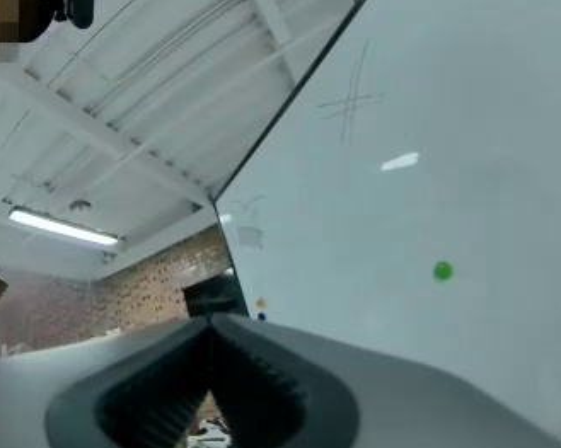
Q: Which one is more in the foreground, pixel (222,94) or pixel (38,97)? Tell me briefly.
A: That's pixel (38,97).
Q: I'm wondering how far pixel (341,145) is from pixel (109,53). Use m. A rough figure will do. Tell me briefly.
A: Straight line: 1.6 m.
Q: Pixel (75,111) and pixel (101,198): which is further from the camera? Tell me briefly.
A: I think pixel (101,198).
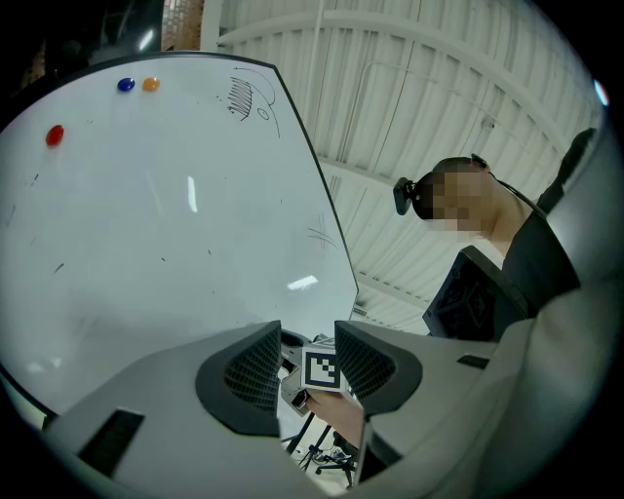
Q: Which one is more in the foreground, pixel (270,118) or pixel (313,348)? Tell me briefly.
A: That's pixel (313,348).
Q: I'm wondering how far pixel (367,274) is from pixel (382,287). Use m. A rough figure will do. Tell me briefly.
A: Straight line: 0.4 m.
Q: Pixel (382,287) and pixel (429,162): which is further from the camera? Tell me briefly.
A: I think pixel (382,287).
